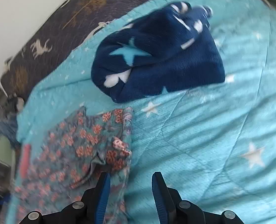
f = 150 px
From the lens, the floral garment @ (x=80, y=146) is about 260 mm away.
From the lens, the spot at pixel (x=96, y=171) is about 198 mm away.
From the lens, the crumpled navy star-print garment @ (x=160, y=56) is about 189 mm away.
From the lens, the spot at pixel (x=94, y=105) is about 323 mm away.
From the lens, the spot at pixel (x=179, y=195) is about 80 mm away.
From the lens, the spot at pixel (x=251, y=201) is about 92 mm away.
